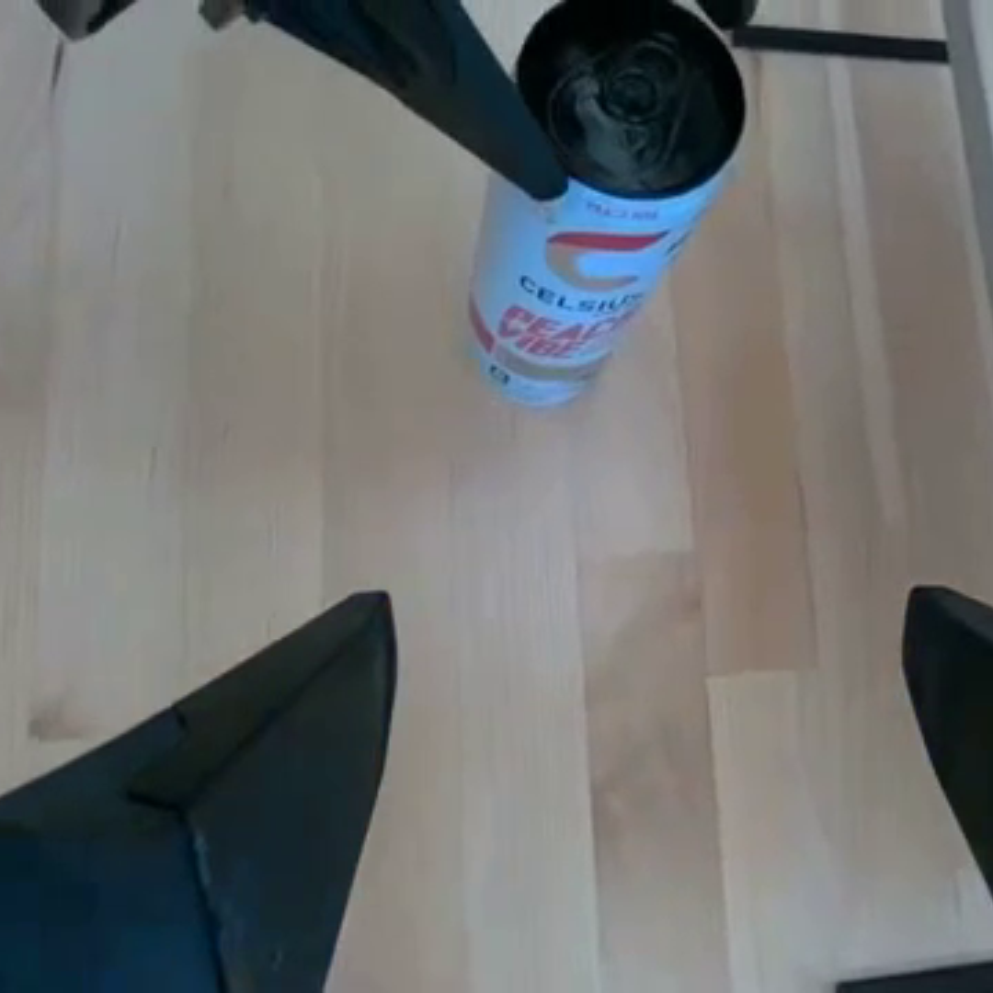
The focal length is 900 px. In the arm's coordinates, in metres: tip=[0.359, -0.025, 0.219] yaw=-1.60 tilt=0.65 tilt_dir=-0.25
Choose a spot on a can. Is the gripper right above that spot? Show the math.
Can: at (633, 92)
Spot straight below the gripper: (491, 713)
Gap right in the image ≈ 0.015 m
Gap up in the image ≈ 0.134 m
Image right, in the arm's axes = (cos(yaw), sin(yaw)) = (cos(-1.60), sin(-1.60)) = (-0.029, -1.000)
Image up, in the arm's axes = (-sin(yaw), cos(yaw)) = (1.000, -0.029)
Move = gap right · image right + gap up · image up = 0.015 · (-0.029, -1.000) + 0.134 · (1.000, -0.029) = (0.134, -0.019) m
Target = tip + move = (0.359, -0.025) + (0.134, -0.019) = (0.493, -0.044) m
Length of the move = √(0.134² + (-0.019)²) = 0.135 m
Lined up (within 0.02 m)? 0.135 ≥ 0.02, so no
